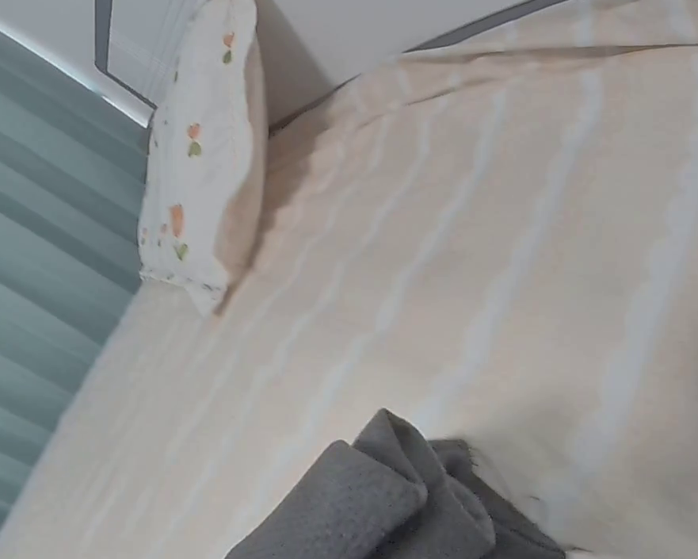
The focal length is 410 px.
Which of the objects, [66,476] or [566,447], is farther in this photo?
[66,476]

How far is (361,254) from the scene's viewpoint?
1.135 ft

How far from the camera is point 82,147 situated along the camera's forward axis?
123.5 cm

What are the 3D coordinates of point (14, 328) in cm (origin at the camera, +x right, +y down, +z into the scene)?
(-113.5, 12.0, 110.4)

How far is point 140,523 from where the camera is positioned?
310 mm

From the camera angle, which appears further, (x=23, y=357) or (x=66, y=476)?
(x=23, y=357)

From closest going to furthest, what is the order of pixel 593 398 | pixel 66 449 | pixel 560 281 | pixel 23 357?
pixel 593 398
pixel 560 281
pixel 66 449
pixel 23 357

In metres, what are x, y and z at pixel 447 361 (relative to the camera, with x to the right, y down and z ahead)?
(0.053, 0.041, 0.220)

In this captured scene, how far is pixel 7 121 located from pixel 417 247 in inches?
58.56

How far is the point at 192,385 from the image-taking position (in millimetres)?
413

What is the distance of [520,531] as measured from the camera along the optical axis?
0.432ft

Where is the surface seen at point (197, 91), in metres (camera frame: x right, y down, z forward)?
(-0.184, -0.256, 0.511)

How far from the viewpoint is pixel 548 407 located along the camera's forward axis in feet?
0.550

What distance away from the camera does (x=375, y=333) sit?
27.1 centimetres

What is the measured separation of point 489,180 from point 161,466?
38.1cm

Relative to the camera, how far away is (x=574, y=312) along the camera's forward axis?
0.188 metres

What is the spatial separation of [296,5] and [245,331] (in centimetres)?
41.8

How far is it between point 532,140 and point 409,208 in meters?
0.105

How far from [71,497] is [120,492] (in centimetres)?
23.0

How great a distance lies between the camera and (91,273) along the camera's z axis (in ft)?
4.166

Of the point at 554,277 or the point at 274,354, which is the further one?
the point at 274,354

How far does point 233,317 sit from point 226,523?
24.4 centimetres

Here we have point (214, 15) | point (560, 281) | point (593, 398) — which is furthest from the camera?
point (214, 15)
